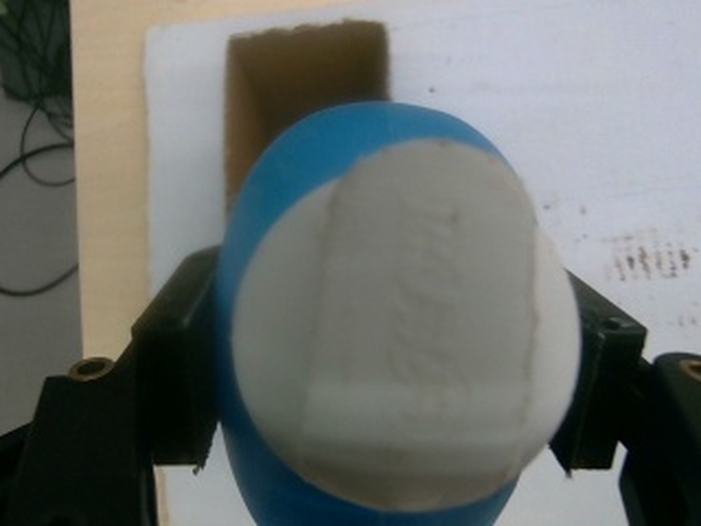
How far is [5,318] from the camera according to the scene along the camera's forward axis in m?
1.13

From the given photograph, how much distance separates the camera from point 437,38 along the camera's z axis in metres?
0.45

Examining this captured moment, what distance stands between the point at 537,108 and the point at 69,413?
1.523 ft

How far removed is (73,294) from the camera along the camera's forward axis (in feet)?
3.71

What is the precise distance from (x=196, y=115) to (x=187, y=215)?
0.328ft

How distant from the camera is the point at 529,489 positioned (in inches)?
16.73

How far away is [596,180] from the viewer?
17.29 inches

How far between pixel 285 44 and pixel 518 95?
246 millimetres

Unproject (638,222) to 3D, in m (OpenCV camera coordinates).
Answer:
(0.254, -0.036, 0.436)

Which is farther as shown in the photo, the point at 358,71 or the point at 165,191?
the point at 165,191

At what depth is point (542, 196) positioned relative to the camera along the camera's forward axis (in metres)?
0.44

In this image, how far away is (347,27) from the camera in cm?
28.0

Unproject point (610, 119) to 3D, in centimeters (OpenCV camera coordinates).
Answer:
(23.2, -12.9, 44.2)

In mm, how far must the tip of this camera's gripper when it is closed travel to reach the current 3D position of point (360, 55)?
241

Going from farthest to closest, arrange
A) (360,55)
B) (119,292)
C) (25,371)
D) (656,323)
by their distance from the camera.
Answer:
(25,371) → (119,292) → (656,323) → (360,55)

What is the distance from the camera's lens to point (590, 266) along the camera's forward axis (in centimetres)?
43.5

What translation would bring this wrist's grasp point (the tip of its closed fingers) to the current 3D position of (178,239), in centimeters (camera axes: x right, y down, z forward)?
(-16.8, -3.0, 33.5)

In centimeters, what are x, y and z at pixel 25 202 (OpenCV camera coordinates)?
(-82.3, -15.3, 114.2)

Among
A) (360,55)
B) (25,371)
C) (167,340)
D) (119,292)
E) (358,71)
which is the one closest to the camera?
(167,340)

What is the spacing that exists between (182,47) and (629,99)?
423 millimetres

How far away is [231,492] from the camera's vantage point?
42.7cm

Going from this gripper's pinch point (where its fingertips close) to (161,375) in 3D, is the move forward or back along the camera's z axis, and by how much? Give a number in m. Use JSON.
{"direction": "back", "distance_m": 0.040}

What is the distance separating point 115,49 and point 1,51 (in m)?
0.99

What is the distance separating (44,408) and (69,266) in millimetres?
1258

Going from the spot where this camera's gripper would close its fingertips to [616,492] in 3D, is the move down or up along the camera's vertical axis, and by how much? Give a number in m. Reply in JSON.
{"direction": "down", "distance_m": 0.190}

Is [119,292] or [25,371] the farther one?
[25,371]
